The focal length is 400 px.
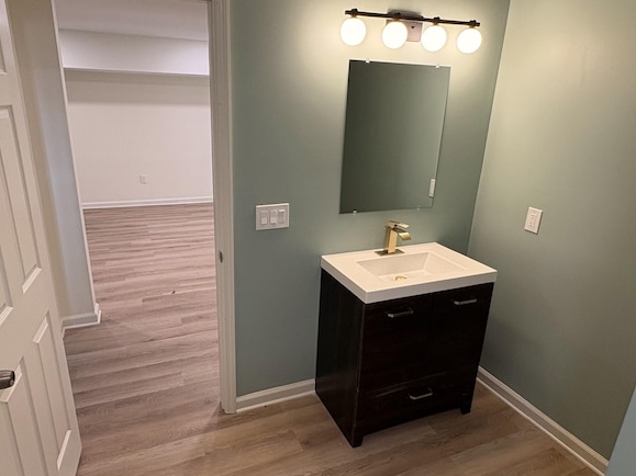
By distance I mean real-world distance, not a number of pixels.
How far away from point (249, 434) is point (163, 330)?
1.28 meters

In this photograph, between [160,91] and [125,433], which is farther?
[160,91]

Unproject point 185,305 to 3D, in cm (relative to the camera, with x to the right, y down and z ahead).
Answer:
(-113, 57, 339)

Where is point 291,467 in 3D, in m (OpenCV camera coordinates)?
(-0.13, 1.09, 1.90)

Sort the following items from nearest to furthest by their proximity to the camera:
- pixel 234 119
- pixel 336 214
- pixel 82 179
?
pixel 234 119 → pixel 336 214 → pixel 82 179

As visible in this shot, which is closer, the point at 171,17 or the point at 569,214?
the point at 569,214

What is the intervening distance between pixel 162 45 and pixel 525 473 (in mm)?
6106

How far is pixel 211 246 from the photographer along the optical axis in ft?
15.8

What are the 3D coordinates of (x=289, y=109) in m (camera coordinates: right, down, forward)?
(-0.13, -0.59, 1.85)

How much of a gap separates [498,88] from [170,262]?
3.46 m

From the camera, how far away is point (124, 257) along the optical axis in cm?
440

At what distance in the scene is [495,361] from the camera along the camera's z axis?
2.48 meters

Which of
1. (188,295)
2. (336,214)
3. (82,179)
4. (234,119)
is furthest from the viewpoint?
(82,179)

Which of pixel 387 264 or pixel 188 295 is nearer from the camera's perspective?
pixel 387 264

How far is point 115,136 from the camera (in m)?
6.12

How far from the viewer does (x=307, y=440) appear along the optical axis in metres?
2.07

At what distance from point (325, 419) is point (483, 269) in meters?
1.16

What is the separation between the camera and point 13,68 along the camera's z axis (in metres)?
1.36

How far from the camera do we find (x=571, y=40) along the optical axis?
1.89 m

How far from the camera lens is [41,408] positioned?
4.61ft

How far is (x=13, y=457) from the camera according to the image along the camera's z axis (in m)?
1.16

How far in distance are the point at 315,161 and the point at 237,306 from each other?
2.72 feet

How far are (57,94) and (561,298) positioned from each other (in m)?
3.16
